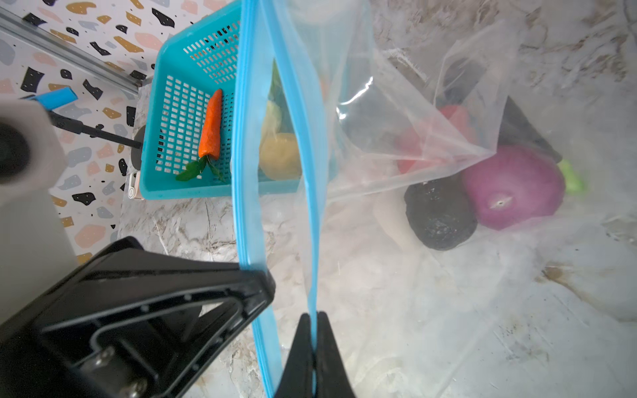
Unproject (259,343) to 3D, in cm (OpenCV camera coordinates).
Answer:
(-2.5, 6.3, 10.3)

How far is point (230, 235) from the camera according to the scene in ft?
1.321

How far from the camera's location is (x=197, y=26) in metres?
0.348

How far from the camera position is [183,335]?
4.63 inches

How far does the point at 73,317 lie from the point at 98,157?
2.421 feet

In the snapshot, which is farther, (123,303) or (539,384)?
(539,384)

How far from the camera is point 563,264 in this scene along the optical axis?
208mm

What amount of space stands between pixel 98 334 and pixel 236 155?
0.268 feet

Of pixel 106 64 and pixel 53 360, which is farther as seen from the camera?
pixel 106 64

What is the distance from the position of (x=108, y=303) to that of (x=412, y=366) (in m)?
0.290

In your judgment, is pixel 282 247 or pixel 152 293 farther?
pixel 282 247

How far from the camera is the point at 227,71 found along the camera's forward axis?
41.7 centimetres

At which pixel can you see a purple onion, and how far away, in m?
(513, 186), 0.210 m

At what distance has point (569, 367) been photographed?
0.198 meters

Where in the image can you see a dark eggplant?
(438,221)

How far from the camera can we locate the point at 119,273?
99 mm

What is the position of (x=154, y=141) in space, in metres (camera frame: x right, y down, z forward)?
(-0.271, -0.089, 0.379)

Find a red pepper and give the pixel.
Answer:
[430, 141]

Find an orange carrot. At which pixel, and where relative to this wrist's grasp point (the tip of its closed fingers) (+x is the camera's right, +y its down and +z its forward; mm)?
(211,127), offset (-192, -174, 327)

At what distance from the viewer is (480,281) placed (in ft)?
0.768

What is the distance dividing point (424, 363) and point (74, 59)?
2.995ft
